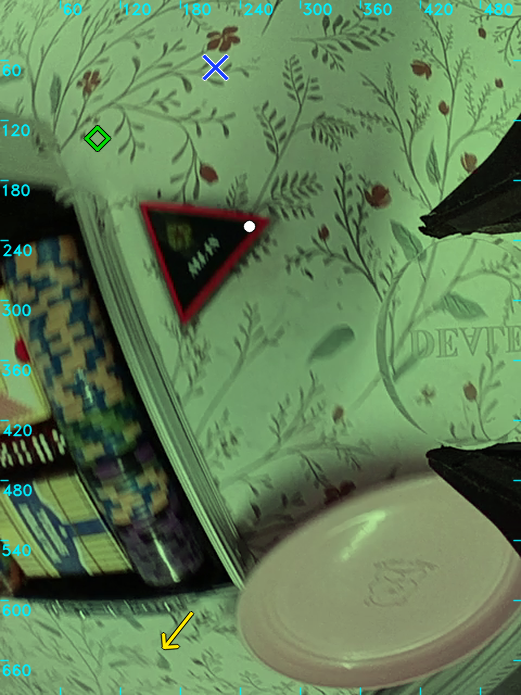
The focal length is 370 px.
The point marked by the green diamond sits 15.8 cm from the camera.
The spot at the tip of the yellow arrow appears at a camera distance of 21.8 cm.
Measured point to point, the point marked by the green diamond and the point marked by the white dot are 9.7 cm apart.
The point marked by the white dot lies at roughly 15.4 cm from the camera.
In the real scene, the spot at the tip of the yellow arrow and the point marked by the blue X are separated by 38.8 cm, point to point.
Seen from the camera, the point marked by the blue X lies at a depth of 14.9 cm.
